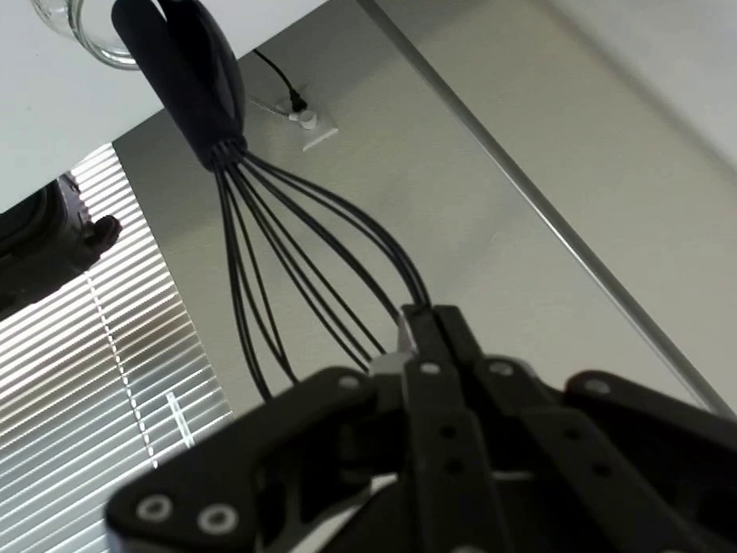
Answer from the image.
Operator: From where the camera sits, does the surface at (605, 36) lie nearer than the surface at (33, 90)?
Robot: No
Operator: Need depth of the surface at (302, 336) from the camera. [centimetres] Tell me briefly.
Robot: Maybe 89.8 cm.
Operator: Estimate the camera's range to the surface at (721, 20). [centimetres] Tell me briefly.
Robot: Somewhere near 77.2 cm.
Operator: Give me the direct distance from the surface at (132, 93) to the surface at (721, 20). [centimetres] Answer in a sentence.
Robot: I'd say 72.7 cm.
